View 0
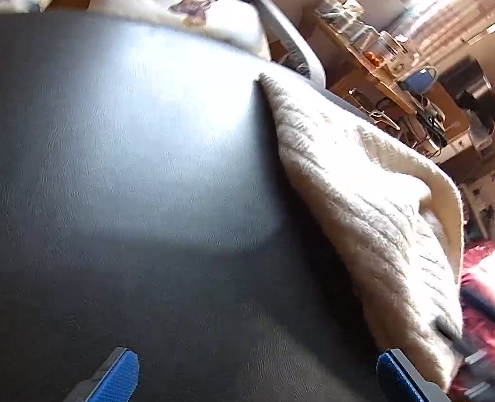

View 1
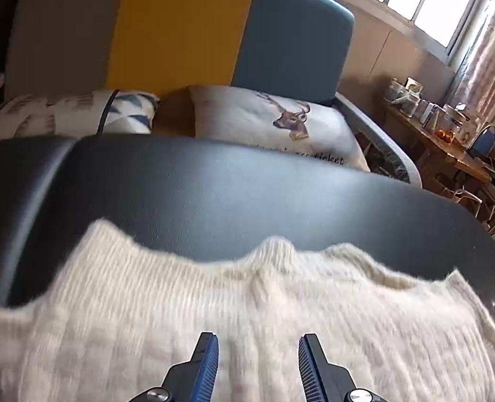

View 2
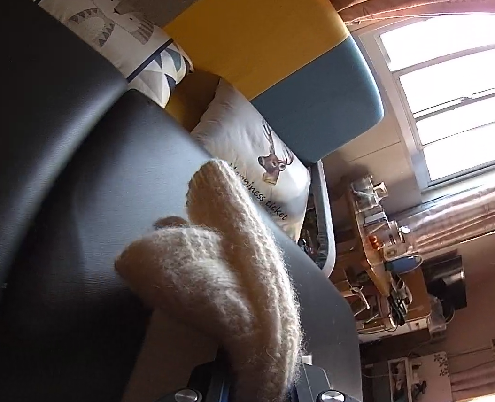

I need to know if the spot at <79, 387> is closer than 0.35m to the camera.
Yes
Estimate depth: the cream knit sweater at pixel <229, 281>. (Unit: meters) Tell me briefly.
0.102m, roughly.
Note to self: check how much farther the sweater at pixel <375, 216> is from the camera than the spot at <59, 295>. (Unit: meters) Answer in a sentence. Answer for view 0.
That's about 0.114m.
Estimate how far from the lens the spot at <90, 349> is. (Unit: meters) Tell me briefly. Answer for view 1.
Looks like 0.127m.
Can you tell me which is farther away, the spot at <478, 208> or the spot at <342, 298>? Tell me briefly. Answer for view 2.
Looks like the spot at <478, 208>.
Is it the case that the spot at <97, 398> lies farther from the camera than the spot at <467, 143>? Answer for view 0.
No
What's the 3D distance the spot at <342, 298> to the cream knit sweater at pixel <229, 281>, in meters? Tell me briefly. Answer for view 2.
Close to 0.774m.
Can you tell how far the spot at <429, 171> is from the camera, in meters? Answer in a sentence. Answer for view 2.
I'd say 1.517m.
